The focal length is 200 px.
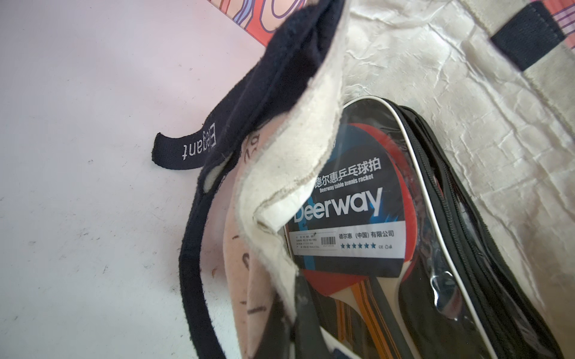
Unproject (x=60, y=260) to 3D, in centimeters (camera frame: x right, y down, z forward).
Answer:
(-16.9, 5.8, 14.8)

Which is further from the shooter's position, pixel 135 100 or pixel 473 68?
pixel 135 100

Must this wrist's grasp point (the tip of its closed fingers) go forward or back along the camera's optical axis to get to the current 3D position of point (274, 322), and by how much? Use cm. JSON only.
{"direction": "back", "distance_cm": 2.8}

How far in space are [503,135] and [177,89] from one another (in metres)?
0.333

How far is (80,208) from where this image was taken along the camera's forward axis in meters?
0.166

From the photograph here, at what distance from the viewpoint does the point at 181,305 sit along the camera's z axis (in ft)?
0.573

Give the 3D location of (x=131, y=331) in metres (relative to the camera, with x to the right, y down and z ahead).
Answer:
(-0.119, 0.111, 0.153)

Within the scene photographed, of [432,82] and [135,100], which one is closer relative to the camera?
[432,82]

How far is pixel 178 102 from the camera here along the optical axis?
10.12 inches

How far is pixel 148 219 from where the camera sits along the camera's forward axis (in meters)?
0.188

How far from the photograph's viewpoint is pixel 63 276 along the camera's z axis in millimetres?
146

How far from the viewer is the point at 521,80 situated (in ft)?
0.442

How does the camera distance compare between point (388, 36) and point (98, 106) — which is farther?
point (98, 106)

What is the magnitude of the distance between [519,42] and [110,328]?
34.0 centimetres

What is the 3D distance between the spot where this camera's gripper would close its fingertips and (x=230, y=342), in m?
0.137

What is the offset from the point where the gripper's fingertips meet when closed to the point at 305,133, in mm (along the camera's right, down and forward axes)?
(6, -65, -21)

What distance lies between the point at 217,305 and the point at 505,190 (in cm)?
24.9

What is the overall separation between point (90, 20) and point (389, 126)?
14.08 inches

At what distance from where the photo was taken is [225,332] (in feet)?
0.601

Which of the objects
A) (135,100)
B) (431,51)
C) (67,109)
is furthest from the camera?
(135,100)

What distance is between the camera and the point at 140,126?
0.220 m

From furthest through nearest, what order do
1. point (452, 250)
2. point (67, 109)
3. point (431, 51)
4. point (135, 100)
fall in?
point (135, 100)
point (67, 109)
point (431, 51)
point (452, 250)

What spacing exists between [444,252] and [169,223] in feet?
0.749

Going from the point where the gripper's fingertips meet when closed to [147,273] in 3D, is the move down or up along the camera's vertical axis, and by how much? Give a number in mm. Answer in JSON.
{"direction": "down", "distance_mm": 27}

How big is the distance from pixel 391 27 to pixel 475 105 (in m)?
0.085

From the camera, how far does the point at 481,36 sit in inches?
5.49

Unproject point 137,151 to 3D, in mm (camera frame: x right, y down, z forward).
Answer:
(-155, -24, 207)
